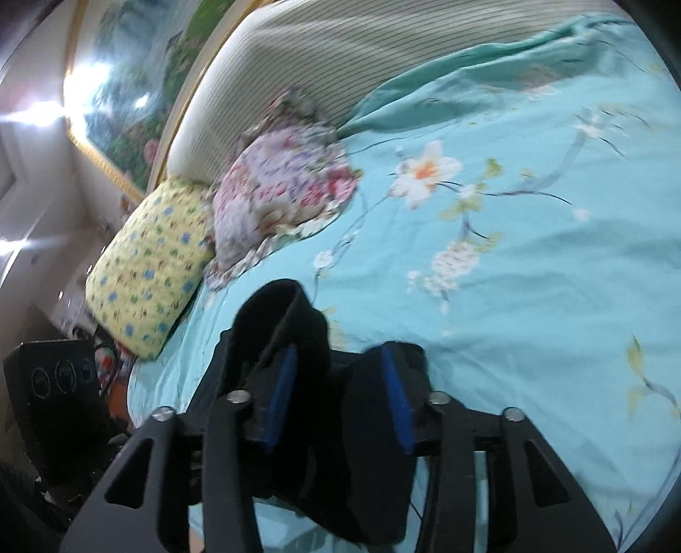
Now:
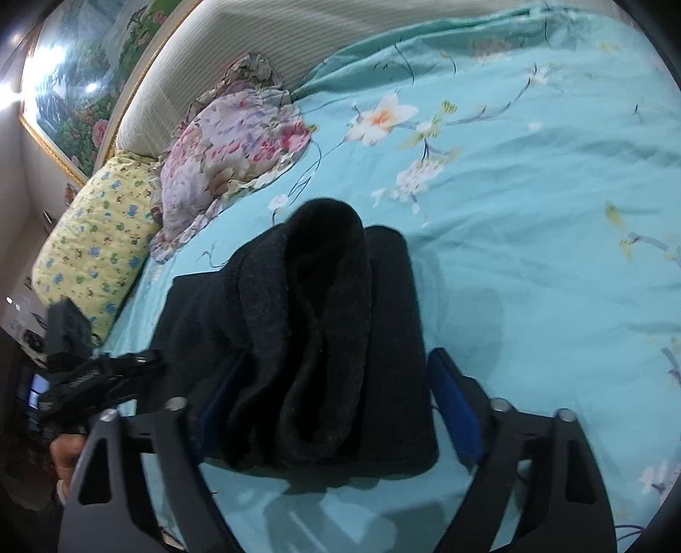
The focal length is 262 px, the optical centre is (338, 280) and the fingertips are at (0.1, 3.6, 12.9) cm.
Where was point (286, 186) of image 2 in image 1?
[330, 241]
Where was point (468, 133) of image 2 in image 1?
[510, 213]
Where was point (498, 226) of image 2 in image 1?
[515, 354]
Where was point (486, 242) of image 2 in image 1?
[499, 369]
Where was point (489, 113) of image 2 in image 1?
[536, 184]
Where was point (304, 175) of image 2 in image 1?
[348, 232]
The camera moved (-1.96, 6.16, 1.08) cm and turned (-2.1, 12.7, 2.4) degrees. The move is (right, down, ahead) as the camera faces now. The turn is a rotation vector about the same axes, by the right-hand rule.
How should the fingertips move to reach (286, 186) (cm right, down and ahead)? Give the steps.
In image 1: (330, 241)
Lens distortion: too large to triangulate
Depth by eye ≈ 32.9 cm
Right of the camera ≈ -7.0 cm
Down from the camera ≈ -12.6 cm
Offset = (right, down, depth) − fingertips = (-7.0, -12.6, 32.9) − (0.1, 3.6, 12.9) = (-7.1, -16.2, 20.0) cm
Between the fingers? no
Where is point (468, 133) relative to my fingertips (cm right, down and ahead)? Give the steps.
In image 1: (510, 213)
Lens distortion: too large to triangulate
Depth by eye ≈ 17.7 cm
Right of the camera ≈ 11.0 cm
Down from the camera ≈ -12.5 cm
Offset = (right, down, depth) − fingertips = (11.0, -12.5, 17.7) − (0.1, 3.6, 12.9) = (10.9, -16.1, 4.8) cm
Between the fingers? no
